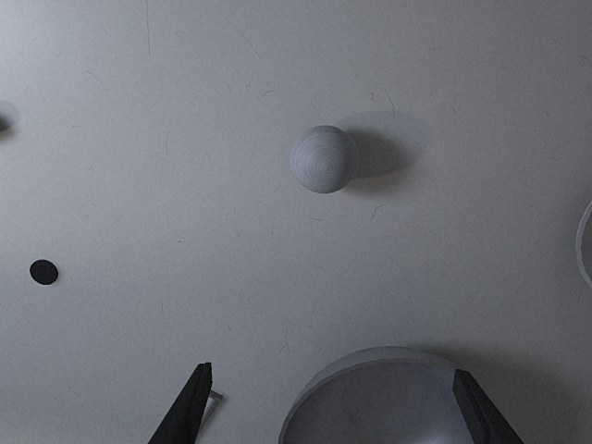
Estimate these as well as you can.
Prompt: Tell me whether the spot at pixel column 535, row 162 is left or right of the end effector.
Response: Right.

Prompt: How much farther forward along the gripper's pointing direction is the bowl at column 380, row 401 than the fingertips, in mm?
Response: About 145mm.

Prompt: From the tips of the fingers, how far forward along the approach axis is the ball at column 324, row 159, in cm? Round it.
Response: About 11cm.

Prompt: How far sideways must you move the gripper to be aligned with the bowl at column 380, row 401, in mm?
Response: Right 47mm.

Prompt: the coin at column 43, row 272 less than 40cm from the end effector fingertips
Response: Yes.

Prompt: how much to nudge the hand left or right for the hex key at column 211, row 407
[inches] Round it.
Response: Left 3in.

